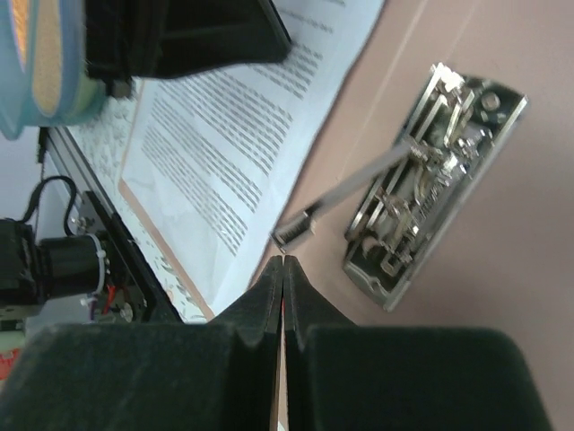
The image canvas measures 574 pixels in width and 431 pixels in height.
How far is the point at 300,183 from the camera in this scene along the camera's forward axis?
0.626 feet

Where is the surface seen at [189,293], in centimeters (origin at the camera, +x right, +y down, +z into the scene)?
(-7.6, 5.8, 27.5)

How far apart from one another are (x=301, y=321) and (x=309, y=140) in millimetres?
124

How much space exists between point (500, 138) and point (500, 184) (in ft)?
0.054

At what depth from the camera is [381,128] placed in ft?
0.515

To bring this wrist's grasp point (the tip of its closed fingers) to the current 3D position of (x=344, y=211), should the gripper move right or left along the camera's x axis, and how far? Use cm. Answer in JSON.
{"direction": "right", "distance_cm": 2.9}

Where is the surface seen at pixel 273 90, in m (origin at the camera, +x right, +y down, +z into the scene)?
(-0.008, -0.074, 0.203)

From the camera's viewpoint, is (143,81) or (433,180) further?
(143,81)

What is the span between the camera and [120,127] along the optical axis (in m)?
0.355

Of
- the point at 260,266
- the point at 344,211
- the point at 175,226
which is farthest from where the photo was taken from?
the point at 175,226

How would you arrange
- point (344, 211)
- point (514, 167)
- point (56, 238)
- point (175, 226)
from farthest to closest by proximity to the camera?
point (56, 238)
point (175, 226)
point (344, 211)
point (514, 167)

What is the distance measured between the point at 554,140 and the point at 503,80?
0.027 metres

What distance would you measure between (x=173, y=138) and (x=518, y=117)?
237 mm

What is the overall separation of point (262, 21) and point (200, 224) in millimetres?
146

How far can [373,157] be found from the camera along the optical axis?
0.160 metres

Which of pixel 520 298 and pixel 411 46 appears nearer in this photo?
pixel 520 298

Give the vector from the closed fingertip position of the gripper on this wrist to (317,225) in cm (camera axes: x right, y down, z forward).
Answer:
(1.7, -1.6, 3.5)

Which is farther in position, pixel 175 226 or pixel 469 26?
pixel 175 226

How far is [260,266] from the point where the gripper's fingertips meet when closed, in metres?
0.069

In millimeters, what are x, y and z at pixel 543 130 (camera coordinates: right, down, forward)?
(86, -30, 116)

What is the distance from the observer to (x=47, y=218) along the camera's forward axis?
1.882 feet

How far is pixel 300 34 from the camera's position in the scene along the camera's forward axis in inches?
7.37

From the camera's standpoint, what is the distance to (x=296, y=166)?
19.3cm

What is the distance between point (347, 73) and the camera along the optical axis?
0.168 meters

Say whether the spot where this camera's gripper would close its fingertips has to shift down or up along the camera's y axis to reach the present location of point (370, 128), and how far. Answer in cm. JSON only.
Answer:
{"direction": "up", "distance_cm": 6.1}

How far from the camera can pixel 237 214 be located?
23.0 cm

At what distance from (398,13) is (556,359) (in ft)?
0.476
